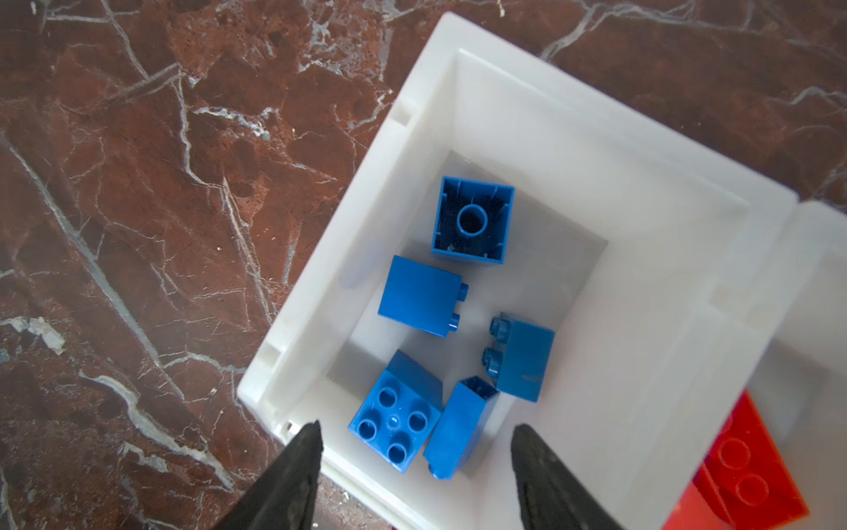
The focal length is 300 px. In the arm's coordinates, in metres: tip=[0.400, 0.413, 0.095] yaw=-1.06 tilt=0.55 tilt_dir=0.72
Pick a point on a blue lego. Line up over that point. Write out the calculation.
Blue lego: pixel (395, 420)
Spot straight below the gripper: (421, 391)
Gap right in the picture ≈ -0.011 m
Gap up in the picture ≈ -0.012 m
Picture right, in the arm's axes = (cos(yaw), sin(yaw)) = (cos(-1.06), sin(-1.06)) = (0.489, -0.872)
Picture up, in the arm's axes = (-sin(yaw), cos(yaw)) = (0.872, 0.489)
Move = gap right * picture right + gap up * picture up = -0.011 * (0.489, -0.872) + (-0.012) * (0.872, 0.489) = (-0.016, 0.004) m
Goal = tip + move = (0.400, 0.413) + (-0.016, 0.004) = (0.384, 0.417) m
Distance to move = sqrt((-0.016)^2 + 0.004^2) = 0.016 m
Lined up to begin with (within 0.02 m)? 0.016 < 0.02, so yes
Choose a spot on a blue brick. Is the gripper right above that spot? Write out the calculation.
Blue brick: pixel (474, 205)
Spot straight below the gripper: (421, 391)
Gap right in the picture ≈ 0.025 m
Gap up in the picture ≈ 0.077 m
Picture right, in the arm's axes = (cos(yaw), sin(yaw)) = (cos(-1.06), sin(-1.06)) = (0.489, -0.872)
Picture up, in the arm's axes = (-sin(yaw), cos(yaw)) = (0.872, 0.489)
Move = gap right * picture right + gap up * picture up = 0.025 * (0.489, -0.872) + 0.077 * (0.872, 0.489) = (0.079, 0.016) m
Goal = tip + move = (0.400, 0.413) + (0.079, 0.016) = (0.479, 0.429) m
Distance to move = sqrt(0.079^2 + 0.016^2) = 0.081 m
Lined up (within 0.02 m)? 0.081 >= 0.02, so no
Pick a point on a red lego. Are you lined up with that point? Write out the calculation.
Red lego: pixel (742, 479)
Spot straight below the gripper: (421, 391)
Gap right in the picture ≈ 0.142 m
Gap up in the picture ≈ -0.037 m
Picture right, in the arm's axes = (cos(yaw), sin(yaw)) = (cos(-1.06), sin(-1.06)) = (0.489, -0.872)
Picture up, in the arm's axes = (-sin(yaw), cos(yaw)) = (0.872, 0.489)
Move = gap right * picture right + gap up * picture up = 0.142 * (0.489, -0.872) + (-0.037) * (0.872, 0.489) = (0.037, -0.142) m
Goal = tip + move = (0.400, 0.413) + (0.037, -0.142) = (0.437, 0.271) m
Distance to move = sqrt(0.037^2 + (-0.142)^2) = 0.147 m
Lined up (within 0.02 m)? 0.147 >= 0.02, so no
